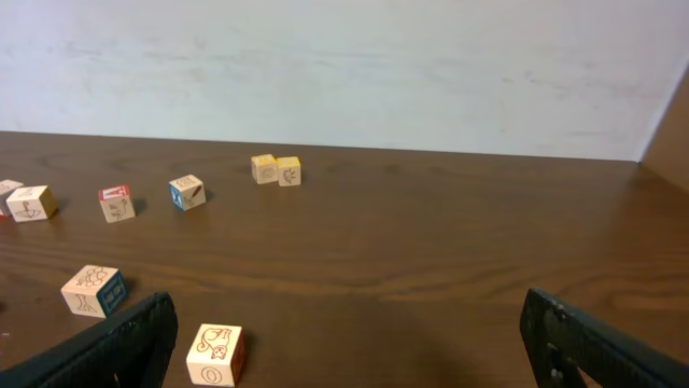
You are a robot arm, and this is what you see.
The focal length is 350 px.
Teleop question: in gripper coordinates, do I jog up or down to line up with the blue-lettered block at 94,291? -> down
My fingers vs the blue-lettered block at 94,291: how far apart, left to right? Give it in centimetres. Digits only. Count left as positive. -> 19.7
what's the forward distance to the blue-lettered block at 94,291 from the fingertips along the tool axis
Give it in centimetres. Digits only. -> 14.4
